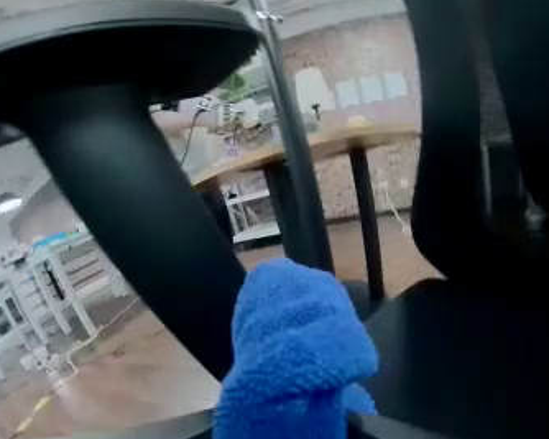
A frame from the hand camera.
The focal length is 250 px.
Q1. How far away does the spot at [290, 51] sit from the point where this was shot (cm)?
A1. 282.3 cm

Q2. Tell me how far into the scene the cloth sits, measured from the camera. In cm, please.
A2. 4.9 cm

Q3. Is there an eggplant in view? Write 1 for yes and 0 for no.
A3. 0

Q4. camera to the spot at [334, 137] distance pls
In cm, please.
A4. 60.7 cm

